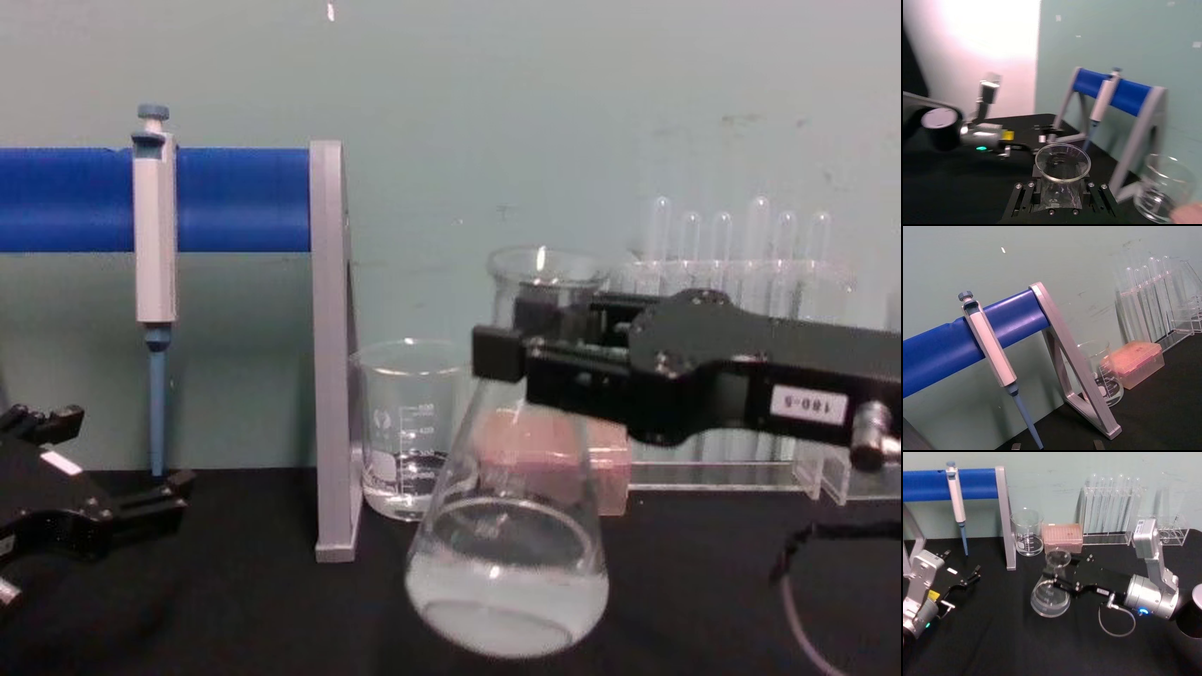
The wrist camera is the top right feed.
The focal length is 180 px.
[INFO] camera range to the erlenmeyer flask @ x=1062, y=164: 7.0 in
[INFO] point x=1126, y=213 z distance from camera: 15.7 in
[INFO] point x=1153, y=116 or point x=1079, y=65 farther away: point x=1079, y=65
[INFO] farther target (point x=1026, y=113, point x=1002, y=66): point x=1026, y=113
[INFO] straight-line distance the erlenmeyer flask @ x=1062, y=164 to point x=1057, y=15: 32.8 in
[INFO] point x=1126, y=213 / point x=1002, y=66 distance: 35.8 in
[INFO] depth at point x=1057, y=15: 33.3 in
[INFO] est. distance point x=1153, y=116 to point x=1079, y=65: 16.8 in
